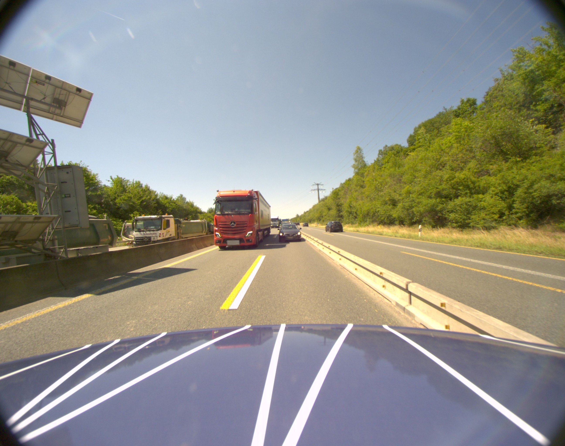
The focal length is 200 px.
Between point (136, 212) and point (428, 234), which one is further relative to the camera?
point (136, 212)

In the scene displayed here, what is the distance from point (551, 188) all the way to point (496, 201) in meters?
2.86

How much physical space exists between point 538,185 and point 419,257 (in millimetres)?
8131

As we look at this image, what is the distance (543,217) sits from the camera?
1059 cm

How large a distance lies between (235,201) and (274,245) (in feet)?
15.3

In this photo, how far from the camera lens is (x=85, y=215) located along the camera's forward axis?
22.3ft

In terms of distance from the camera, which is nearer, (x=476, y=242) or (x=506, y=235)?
(x=506, y=235)

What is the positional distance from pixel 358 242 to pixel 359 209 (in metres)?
21.5

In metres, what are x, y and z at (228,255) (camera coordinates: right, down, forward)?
(-3.04, 1.64, 10.84)

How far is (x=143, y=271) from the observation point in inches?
302

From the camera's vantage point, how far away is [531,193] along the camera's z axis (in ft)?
32.9

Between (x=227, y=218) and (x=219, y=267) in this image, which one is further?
(x=227, y=218)

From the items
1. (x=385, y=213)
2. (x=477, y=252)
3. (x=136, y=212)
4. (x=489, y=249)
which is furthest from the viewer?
(x=136, y=212)

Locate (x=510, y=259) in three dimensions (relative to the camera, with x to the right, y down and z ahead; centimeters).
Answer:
(841, 128, 736)

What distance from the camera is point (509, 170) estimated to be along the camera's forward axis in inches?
513

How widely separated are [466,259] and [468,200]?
929 cm

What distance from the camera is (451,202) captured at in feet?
49.1

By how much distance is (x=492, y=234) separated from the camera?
10.3m

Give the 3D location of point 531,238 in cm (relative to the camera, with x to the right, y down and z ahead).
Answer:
(1252, 65, 1002)

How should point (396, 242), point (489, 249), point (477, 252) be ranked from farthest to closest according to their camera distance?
point (396, 242) → point (489, 249) → point (477, 252)

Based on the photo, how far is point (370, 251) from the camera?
10.1 m

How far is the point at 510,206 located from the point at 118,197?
53.6m

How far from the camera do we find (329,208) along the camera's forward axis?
5927cm
